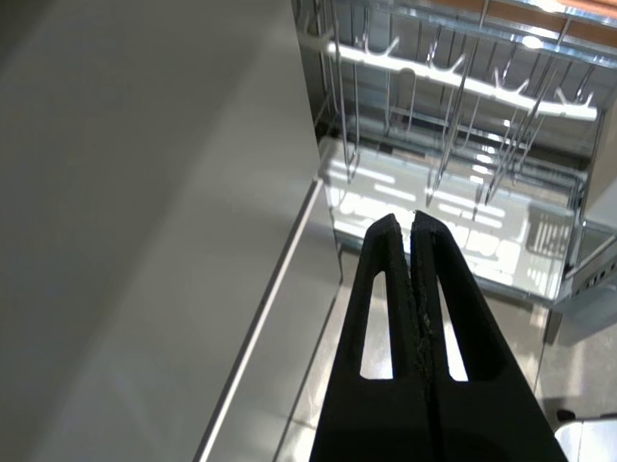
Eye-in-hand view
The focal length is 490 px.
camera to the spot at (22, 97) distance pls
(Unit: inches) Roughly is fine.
The z-distance from the camera to the spot at (22, 97) is 7 inches.
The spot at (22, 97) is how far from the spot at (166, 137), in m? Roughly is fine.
The distance separating the spot at (166, 137) and the spot at (22, 97) is roughly 0.08 metres.
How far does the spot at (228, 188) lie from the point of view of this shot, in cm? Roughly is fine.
The range from the camera to the spot at (228, 188) is 33 centimetres.
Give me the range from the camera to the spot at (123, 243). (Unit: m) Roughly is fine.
The spot at (123, 243) is at a depth of 0.24 metres.
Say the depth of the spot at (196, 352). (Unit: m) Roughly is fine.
From where the picture was taken, the spot at (196, 352) is about 0.35 metres away.
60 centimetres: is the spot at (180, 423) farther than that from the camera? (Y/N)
N
